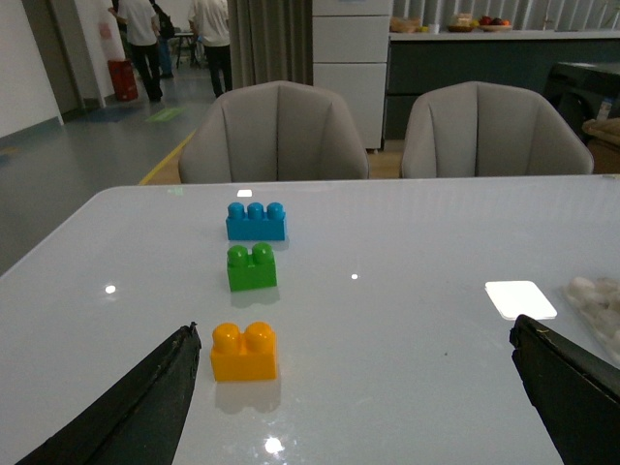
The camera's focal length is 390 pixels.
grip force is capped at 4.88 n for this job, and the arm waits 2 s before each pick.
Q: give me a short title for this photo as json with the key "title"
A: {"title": "toy bricks on a white table"}
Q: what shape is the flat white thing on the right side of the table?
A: roughly square
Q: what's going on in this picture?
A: a gripper's two dark fingers reach over a shiny white table with a few toy building bricks on it, with chairs and people in the background.
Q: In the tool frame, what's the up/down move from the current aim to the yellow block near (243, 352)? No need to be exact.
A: 9 inches down
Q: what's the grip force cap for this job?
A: the grip force is capped at 4.88 n.
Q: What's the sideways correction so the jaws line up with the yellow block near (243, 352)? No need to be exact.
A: 3 inches left
